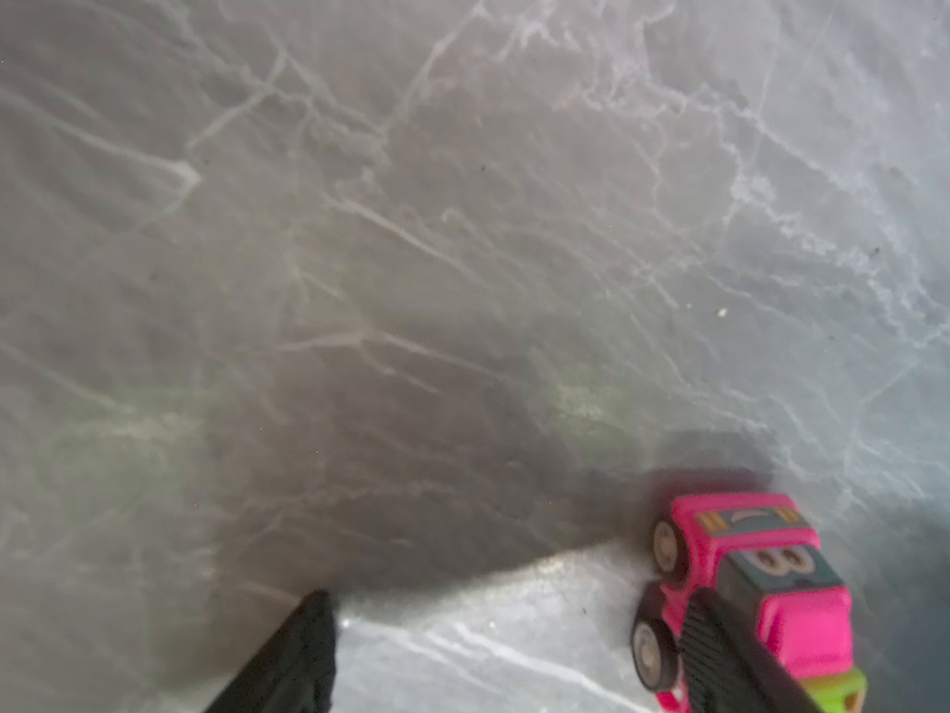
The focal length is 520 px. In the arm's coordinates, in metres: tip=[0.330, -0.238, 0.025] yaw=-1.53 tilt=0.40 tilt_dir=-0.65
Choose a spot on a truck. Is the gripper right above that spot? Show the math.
Truck: pixel (752, 592)
Spot straight below the gripper: (492, 581)
Offset right in the image ≈ 0.041 m
Offset up in the image ≈ 0.006 m (as if seen from straight overhead; perspective puts the point's pixel below the landing spot)
Image right, in the arm's axes = (cos(yaw), sin(yaw)) = (cos(-1.53), sin(-1.53)) = (0.041, -0.999)
Image up, in the arm's axes = (-sin(yaw), cos(yaw)) = (0.999, 0.041)
Move = offset right · image right + offset up · image up = 0.041 · (0.041, -0.999) + 0.006 · (0.999, 0.041) = (0.008, -0.041) m
New position = tip + move = (0.330, -0.238) + (0.008, -0.041) = (0.338, -0.279) m
Distance to move = √(0.008² + (-0.041)²) = 0.042 m
Lined up (within 0.02 m)? 0.042 ≥ 0.02, so no
